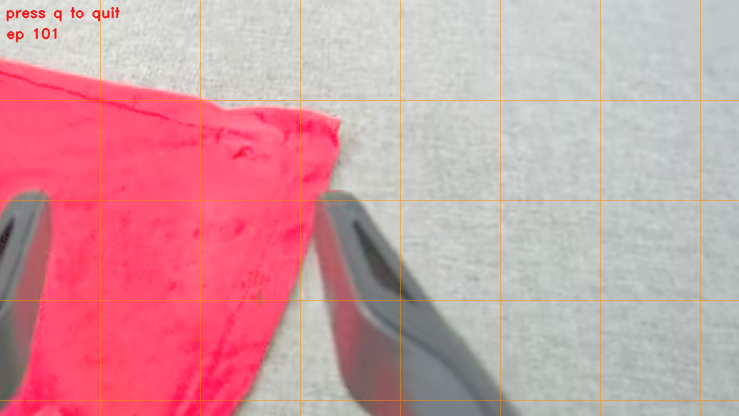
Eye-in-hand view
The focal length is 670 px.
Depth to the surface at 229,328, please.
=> approximately 215 millimetres
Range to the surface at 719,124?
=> approximately 322 millimetres
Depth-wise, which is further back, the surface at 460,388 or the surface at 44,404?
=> the surface at 44,404
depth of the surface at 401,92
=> approximately 304 millimetres
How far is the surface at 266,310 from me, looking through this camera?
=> approximately 221 millimetres
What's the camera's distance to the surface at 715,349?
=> approximately 250 millimetres
